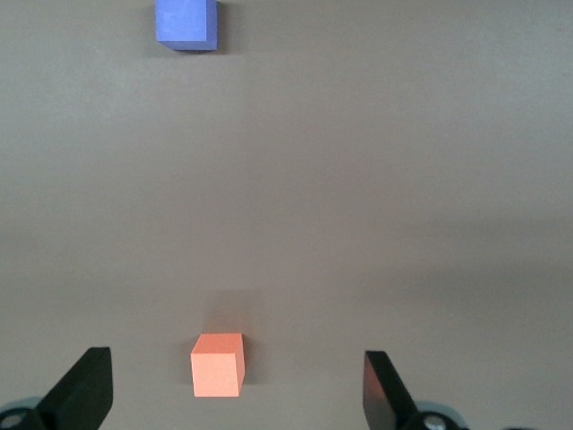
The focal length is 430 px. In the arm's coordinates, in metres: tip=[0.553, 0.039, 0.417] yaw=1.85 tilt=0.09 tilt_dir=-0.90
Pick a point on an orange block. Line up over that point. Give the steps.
Orange block: pixel (216, 355)
Where the gripper would land: (284, 199)
Offset right in the image ≈ -0.088 m
Offset up in the image ≈ -0.199 m
Image right, in the arm's axes = (cos(yaw), sin(yaw)) = (cos(1.85), sin(1.85)) = (-0.276, 0.961)
Image up, in the arm's axes = (-sin(yaw), cos(yaw)) = (-0.961, -0.276)
Move = offset right · image right + offset up · image up = -0.088 · (-0.276, 0.961) + (-0.199) · (-0.961, -0.276) = (0.216, -0.030) m
Target = tip + move = (0.553, 0.039) + (0.216, -0.030) = (0.769, 0.009) m
Length of the move = √(0.216² + (-0.030)²) = 0.218 m
Lined up to begin with (within 0.02 m)? 0.218 ≥ 0.02, so no
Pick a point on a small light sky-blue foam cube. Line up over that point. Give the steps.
Small light sky-blue foam cube: pixel (186, 9)
Where the gripper would land: (284, 199)
Offset right in the image ≈ -0.108 m
Offset up in the image ≈ 0.229 m
Image right, in the arm's axes = (cos(yaw), sin(yaw)) = (cos(1.85), sin(1.85)) = (-0.276, 0.961)
Image up, in the arm's axes = (-sin(yaw), cos(yaw)) = (-0.961, -0.276)
Move = offset right · image right + offset up · image up = -0.108 · (-0.276, 0.961) + 0.229 · (-0.961, -0.276) = (-0.190, -0.167) m
Target = tip + move = (0.553, 0.039) + (-0.190, -0.167) = (0.363, -0.128) m
Length of the move = √((-0.190)² + (-0.167)²) = 0.253 m
Lined up to begin with (within 0.02 m)? 0.253 ≥ 0.02, so no
